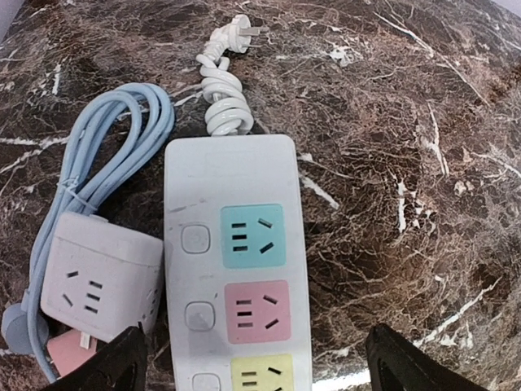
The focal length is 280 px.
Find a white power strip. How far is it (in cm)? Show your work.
Location: (238, 297)
Edges: (165, 268), (305, 261)
Apparent span = sqrt((305 - 165)^2 + (268 - 261)^2) = 140 px
True span ≈ 7.6 cm
Distance from the camera = focal length * true span / apparent span = 280 * 7.6 / 140 = 15.2 cm
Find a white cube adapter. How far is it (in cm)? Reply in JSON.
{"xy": [103, 272], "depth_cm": 11.5}
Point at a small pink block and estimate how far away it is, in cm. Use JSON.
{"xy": [67, 354], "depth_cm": 12.6}
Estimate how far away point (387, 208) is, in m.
0.190
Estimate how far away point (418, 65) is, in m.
0.229
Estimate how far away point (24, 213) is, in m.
0.173
